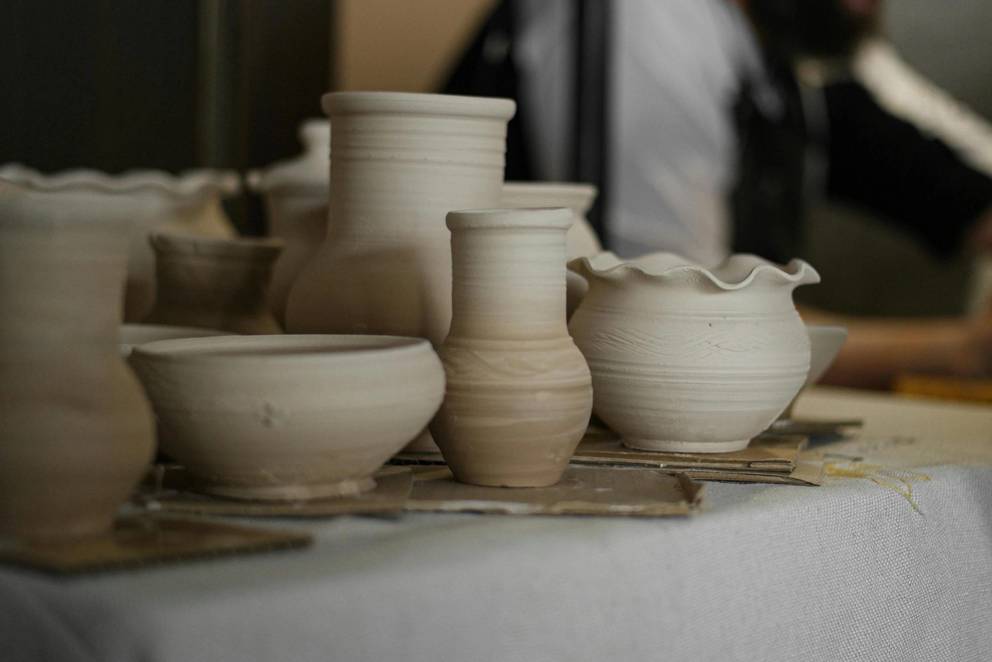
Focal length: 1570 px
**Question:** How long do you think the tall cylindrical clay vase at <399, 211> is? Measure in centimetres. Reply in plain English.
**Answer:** It comes to about 24.6 centimetres.

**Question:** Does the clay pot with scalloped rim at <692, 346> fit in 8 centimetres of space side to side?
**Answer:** No

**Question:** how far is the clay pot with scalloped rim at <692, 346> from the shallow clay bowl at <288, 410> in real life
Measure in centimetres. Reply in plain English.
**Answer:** Approximately 30.5 centimetres.

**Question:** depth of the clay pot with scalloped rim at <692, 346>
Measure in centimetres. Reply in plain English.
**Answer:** Its depth is about 106.1 centimetres.

